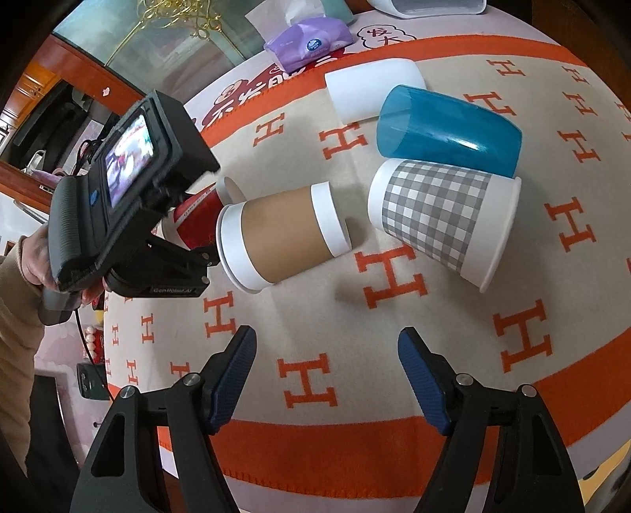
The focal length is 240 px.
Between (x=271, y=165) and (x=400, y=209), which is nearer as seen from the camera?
(x=400, y=209)

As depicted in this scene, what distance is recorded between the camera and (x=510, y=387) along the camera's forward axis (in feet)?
0.40

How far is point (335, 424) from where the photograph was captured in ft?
0.55

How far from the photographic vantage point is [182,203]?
21.0 cm

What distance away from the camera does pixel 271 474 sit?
0.17 metres

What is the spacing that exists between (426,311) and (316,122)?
0.24 meters

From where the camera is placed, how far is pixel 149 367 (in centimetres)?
27.6

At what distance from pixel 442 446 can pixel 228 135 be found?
46.7 cm

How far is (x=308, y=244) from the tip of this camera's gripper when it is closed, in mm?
63

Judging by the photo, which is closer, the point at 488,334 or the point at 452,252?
the point at 452,252

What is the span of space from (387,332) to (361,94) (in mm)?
212

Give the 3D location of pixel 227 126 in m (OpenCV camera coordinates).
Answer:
(-0.167, -0.245, 0.333)

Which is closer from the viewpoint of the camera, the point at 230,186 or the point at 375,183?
the point at 375,183

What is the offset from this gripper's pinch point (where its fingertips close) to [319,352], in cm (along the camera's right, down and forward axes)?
(-0.6, 2.9, 5.7)

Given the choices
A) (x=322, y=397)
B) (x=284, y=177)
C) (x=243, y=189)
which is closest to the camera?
(x=322, y=397)

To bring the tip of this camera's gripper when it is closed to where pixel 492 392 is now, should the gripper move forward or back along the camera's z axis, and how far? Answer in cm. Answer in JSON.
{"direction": "back", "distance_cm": 6.3}

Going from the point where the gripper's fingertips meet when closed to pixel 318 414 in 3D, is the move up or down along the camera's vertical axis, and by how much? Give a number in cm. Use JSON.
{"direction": "down", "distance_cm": 8.0}

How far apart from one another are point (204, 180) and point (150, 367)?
0.30 m

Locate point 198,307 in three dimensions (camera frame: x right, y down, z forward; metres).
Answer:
(-0.147, 0.043, 0.251)

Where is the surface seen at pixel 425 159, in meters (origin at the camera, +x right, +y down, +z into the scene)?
(0.071, -0.080, 0.150)

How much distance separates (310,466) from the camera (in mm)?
162

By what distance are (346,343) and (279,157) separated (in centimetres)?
21.4

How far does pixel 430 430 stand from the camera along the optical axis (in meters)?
0.14

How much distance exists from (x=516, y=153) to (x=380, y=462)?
0.25m

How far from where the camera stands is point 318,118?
0.828 ft

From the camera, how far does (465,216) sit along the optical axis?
0.347 feet

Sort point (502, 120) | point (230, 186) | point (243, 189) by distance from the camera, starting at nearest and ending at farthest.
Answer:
1. point (502, 120)
2. point (230, 186)
3. point (243, 189)
